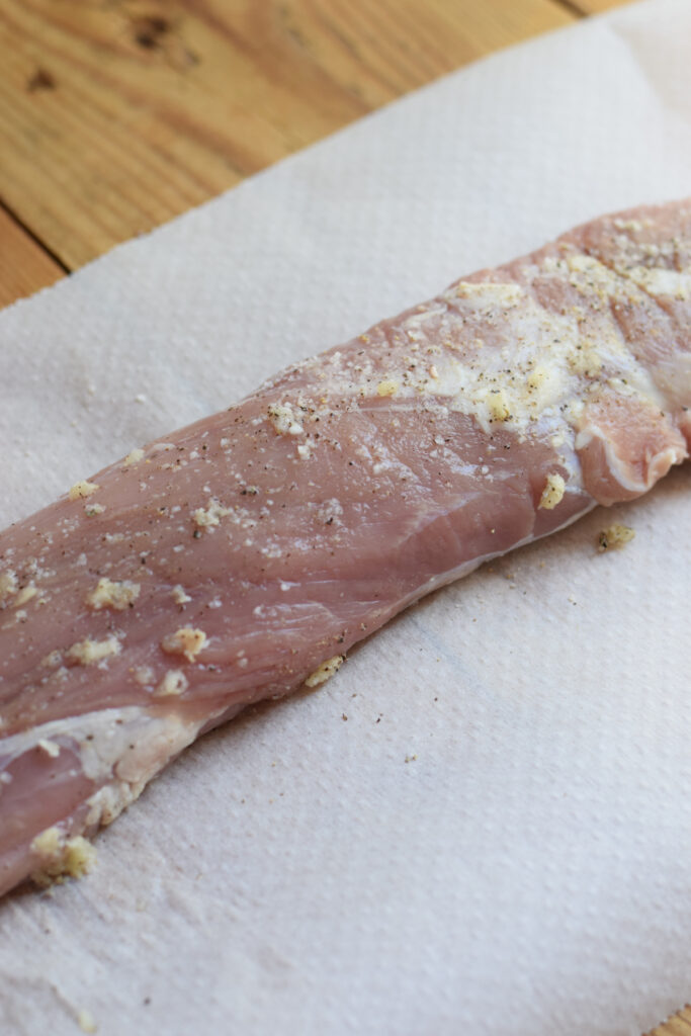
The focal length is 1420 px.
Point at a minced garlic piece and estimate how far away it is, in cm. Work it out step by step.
Position in the image: (61, 856)
Edges: (38, 858), (95, 855)
Apparent size = √((95 − 38)² + (858 − 855)²) = 57 px
Physical size ≈ 1.0 cm
Depth = focal length × physical size ÷ apparent size = 1420 × 1.0 ÷ 57 = 24.9 cm
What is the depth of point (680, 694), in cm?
27.5
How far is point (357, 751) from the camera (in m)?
0.267
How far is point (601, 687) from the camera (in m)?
0.275
